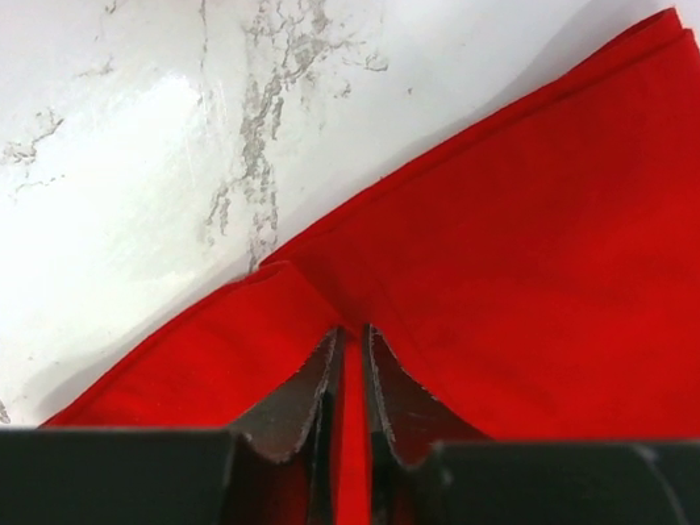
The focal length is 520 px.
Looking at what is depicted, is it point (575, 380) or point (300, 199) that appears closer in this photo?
point (300, 199)

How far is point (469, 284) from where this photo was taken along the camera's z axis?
0.533 ft

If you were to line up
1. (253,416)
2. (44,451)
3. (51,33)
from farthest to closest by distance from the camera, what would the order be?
(51,33) → (253,416) → (44,451)

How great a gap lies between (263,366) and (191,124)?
7.6cm

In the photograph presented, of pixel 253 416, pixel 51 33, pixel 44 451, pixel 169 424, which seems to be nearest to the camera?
pixel 44 451

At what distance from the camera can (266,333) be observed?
0.522 ft

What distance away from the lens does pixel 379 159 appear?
155 mm

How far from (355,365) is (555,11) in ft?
0.396

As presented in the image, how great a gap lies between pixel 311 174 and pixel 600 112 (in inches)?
3.46

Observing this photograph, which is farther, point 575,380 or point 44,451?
point 575,380

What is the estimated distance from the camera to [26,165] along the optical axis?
14.6 centimetres

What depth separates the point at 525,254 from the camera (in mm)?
163

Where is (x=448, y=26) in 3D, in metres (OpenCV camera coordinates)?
(0.028, -0.067, 0.147)

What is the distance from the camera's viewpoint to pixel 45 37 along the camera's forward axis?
139 mm

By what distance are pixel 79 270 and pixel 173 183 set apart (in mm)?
39

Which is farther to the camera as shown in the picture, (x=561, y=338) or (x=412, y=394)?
(x=561, y=338)

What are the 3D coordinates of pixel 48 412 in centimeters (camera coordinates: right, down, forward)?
(-9.8, 4.9, 16.5)

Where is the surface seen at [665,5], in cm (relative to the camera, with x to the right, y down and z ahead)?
(9.2, -7.5, 15.1)

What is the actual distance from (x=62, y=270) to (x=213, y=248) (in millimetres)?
46

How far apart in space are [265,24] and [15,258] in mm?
100

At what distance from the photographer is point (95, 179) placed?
0.489 feet

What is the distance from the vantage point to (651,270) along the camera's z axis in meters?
0.168

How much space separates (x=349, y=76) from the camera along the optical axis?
148 mm
